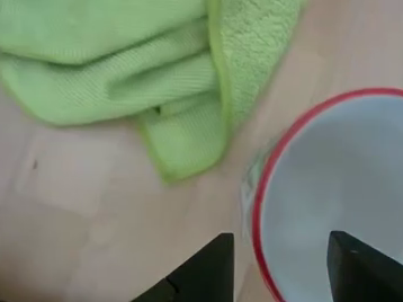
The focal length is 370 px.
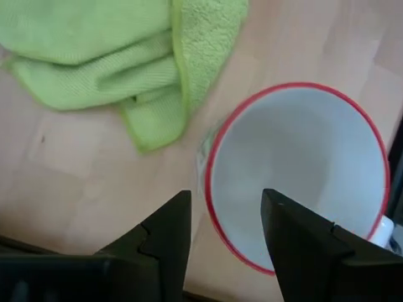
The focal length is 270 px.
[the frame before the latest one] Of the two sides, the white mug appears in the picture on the right.
